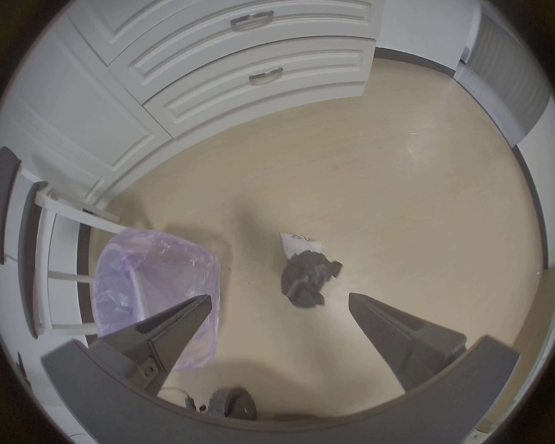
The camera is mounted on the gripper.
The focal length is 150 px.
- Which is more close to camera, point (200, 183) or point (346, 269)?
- Point (346, 269)
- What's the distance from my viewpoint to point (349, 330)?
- 28.5 centimeters
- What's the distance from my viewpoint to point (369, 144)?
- 40.6 centimeters
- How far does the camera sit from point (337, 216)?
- 36.5 centimeters
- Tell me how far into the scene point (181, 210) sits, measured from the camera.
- 45.9 centimeters
